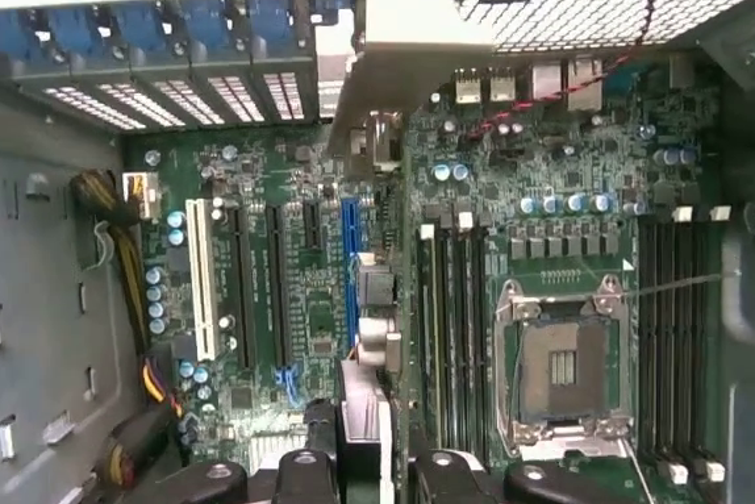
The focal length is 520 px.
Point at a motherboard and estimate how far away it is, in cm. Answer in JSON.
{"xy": [520, 265], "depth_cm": 28.6}
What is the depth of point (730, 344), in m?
0.286
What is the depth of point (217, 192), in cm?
28.2
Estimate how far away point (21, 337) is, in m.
0.184
